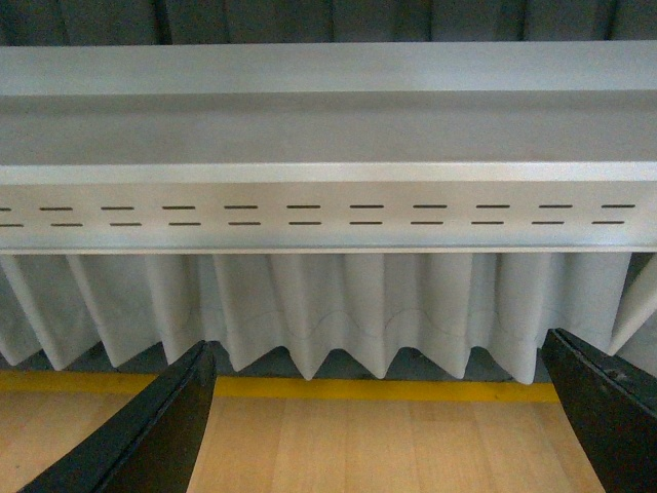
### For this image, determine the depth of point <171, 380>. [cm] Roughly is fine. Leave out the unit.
8

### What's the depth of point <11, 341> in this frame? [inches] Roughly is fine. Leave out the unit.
33

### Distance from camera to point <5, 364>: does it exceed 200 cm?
no

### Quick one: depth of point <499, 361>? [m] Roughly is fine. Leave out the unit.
0.79

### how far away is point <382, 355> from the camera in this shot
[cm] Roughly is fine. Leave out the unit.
77

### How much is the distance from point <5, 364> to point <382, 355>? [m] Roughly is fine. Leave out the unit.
0.75

